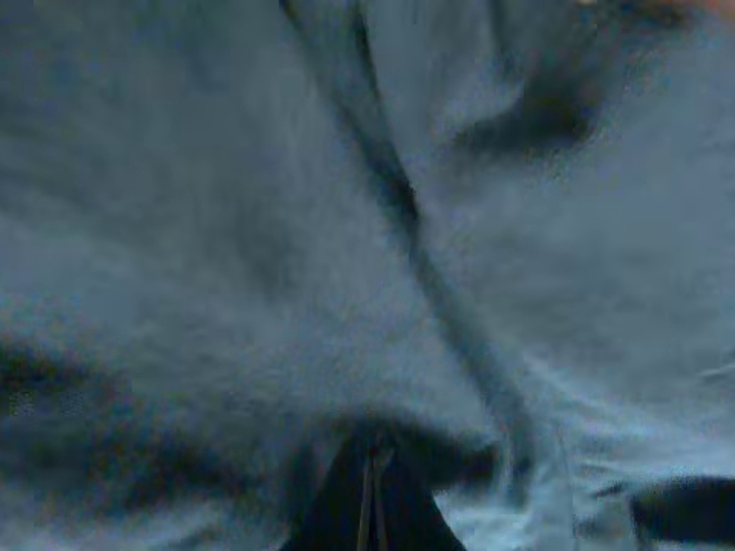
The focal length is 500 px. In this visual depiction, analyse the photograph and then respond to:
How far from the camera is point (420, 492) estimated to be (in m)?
0.068

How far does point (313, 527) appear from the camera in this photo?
0.060 metres

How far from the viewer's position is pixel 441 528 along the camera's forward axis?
6.0 centimetres

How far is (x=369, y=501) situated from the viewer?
0.067 m

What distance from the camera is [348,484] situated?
70 millimetres
